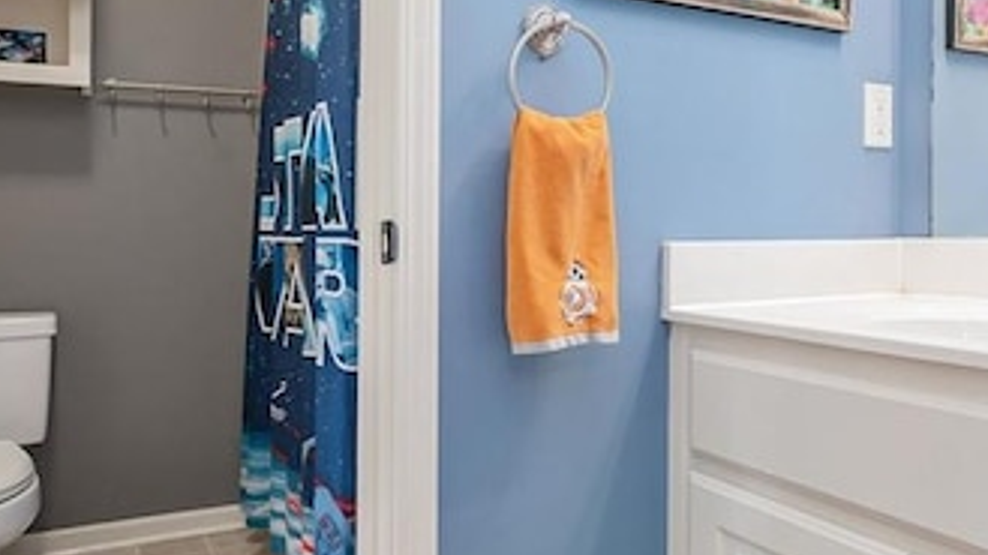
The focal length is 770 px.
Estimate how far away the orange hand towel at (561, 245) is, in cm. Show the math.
Opposite edges: (561, 115), (561, 349)
Real span ≈ 32.6 cm
Span in the image = 349 - 115 = 234 px
Distance = focal length · real span / span in the image = 770 · 32.6 / 234 = 107.3 cm
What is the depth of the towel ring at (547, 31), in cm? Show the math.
Opposite edges: (506, 68), (613, 67)
Real span ≈ 15.5 cm
Span in the image = √((613 - 506)² + (68 - 67)²) = 107 px
Distance = focal length · real span / span in the image = 770 · 15.5 / 107 = 111.5 cm
